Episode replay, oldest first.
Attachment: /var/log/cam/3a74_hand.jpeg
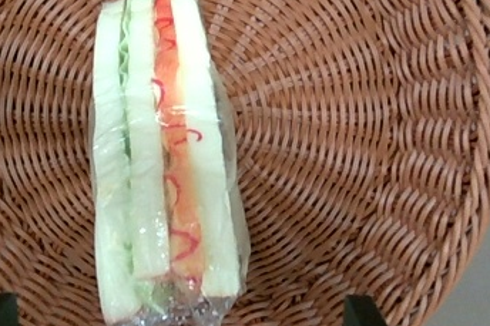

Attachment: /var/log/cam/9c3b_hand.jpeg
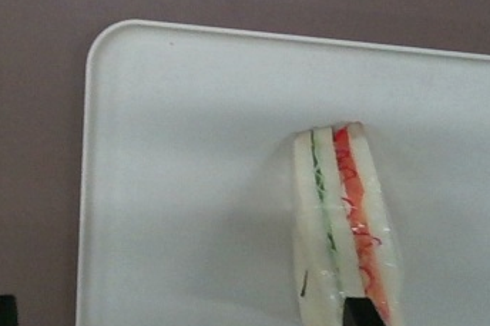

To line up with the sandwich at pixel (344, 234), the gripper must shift right.
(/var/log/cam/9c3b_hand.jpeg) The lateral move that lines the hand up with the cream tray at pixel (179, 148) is 2 cm to the left.
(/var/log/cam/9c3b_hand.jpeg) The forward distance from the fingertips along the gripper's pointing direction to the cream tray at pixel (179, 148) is 23 cm.
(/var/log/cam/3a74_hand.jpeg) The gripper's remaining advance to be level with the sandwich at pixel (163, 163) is 4 cm.
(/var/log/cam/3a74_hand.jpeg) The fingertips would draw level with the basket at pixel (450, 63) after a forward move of 10 cm.
